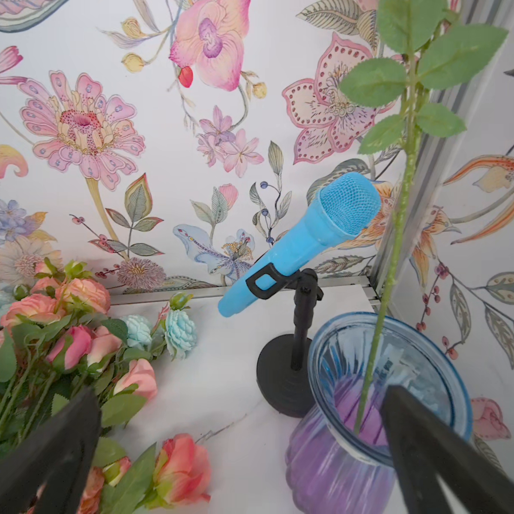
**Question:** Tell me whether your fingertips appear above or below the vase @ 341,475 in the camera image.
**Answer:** Above.

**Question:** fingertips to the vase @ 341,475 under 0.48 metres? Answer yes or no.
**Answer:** Yes.

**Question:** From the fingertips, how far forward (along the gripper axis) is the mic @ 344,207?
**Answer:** 15.6 centimetres.

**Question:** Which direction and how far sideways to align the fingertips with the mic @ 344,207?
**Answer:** Right by 8.2 centimetres.

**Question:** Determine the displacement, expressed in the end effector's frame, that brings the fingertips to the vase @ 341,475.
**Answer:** Right by 8.5 centimetres, down by 18.2 centimetres, forward by 7.5 centimetres.

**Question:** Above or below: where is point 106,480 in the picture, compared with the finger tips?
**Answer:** Below.

